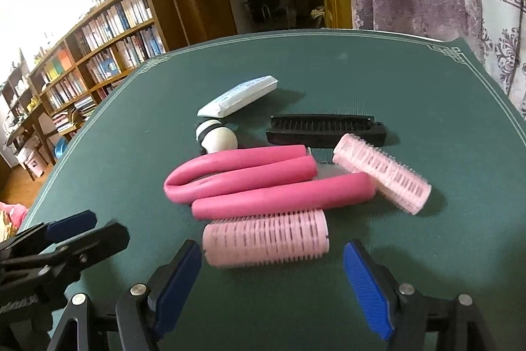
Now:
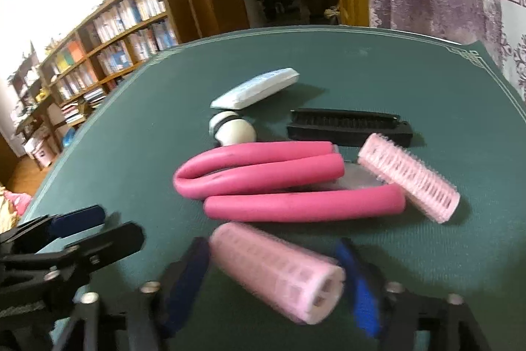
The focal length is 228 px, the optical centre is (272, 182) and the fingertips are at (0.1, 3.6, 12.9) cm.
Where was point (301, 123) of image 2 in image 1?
[280, 129]
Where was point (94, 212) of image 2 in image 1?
[85, 217]
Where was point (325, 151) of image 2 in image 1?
[300, 154]
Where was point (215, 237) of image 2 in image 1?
[204, 237]
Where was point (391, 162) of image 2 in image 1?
[363, 157]
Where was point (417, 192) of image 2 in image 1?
[390, 183]
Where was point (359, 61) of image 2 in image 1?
[339, 64]
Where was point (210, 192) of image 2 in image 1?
[196, 196]
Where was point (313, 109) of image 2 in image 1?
[290, 115]
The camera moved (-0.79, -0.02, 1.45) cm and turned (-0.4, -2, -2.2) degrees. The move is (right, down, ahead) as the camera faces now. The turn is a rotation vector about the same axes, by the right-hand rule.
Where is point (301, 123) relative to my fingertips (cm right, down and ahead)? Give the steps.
Match in image 1: (280, 129)
Lens distortion: small
Corrected for the turn = (280, 129) rotated by (0.4, 2, 2.2) degrees = (290, 128)
Parallax in x = 290 - 301 = -11 px
Pixels from centre = 290 - 272 = 18 px
Depth = (focal length × move right - pixels from centre × move ahead) / parallax = (228 × (-0.79) - 18 × 1.45) / (-11) = (-180.12 - 26.1) / (-11) = -206.22 / (-11) = 18.7 cm
Right of the camera ≈ 2.5 cm
Down from the camera ≈ -5.0 cm
From the fingertips = (right, down, depth) - fingertips = (2.5, -5.0, 18.7) - (0.1, 3.6, 12.9) = (2.4, -8.6, 5.8) cm
If I closed now, would that point be between the fingertips? no
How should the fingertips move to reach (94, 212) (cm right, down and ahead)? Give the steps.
Match in image 1: (85, 217)
Lens distortion: too large to triangulate
Estimated depth ≈ 15.6 cm
Right of the camera ≈ -15.9 cm
Down from the camera ≈ 2.7 cm
From the fingertips = (right, down, depth) - fingertips = (-15.9, 2.7, 15.6) - (0.1, 3.6, 12.9) = (-16.0, -0.9, 2.7) cm
If I closed now, would that point be between the fingertips? no
